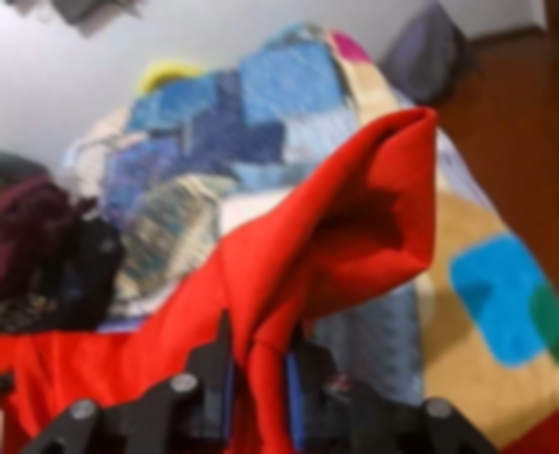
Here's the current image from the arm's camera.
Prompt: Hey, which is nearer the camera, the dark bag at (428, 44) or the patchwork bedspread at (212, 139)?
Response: the patchwork bedspread

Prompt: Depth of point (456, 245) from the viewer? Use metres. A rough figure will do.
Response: 0.24 metres

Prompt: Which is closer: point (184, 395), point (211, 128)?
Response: point (184, 395)

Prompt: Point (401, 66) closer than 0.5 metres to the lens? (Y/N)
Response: N

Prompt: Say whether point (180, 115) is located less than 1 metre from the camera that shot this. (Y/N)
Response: Y

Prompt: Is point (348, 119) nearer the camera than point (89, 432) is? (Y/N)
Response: N

